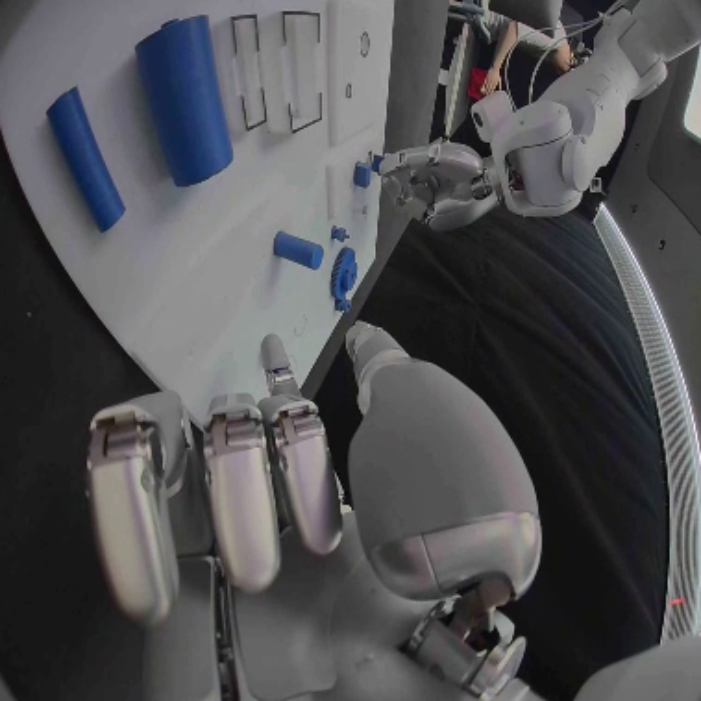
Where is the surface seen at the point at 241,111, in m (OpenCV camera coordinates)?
(-0.067, -0.119, 0.120)

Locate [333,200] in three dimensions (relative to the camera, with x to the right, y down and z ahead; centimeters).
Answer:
(-1.8, -13.1, 25.3)

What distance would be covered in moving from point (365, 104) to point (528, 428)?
0.84 metres

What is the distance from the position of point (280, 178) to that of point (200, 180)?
9.0cm

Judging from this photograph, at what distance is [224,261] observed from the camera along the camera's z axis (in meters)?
0.15

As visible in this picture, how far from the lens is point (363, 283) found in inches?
19.59

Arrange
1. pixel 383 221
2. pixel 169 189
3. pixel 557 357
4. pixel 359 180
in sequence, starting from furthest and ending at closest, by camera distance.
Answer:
pixel 557 357 → pixel 383 221 → pixel 359 180 → pixel 169 189

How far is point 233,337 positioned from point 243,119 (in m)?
0.12

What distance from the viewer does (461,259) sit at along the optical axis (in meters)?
1.07

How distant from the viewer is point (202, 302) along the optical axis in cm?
13.8

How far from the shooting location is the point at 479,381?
2.508 ft

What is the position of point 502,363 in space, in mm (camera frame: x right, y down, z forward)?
(547, 31, 798)

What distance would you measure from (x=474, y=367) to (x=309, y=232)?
0.73 meters

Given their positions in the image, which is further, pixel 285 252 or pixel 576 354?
pixel 576 354

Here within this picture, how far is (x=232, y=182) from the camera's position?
0.14 m

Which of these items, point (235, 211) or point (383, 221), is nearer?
point (235, 211)

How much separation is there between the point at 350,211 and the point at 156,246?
25.5cm

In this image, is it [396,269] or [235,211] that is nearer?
[235,211]

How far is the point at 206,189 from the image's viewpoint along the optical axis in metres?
0.12

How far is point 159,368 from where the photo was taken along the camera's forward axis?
11.9 cm

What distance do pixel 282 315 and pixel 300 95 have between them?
0.15m

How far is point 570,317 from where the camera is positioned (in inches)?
37.44

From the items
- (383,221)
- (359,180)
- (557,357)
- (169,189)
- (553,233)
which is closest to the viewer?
(169,189)
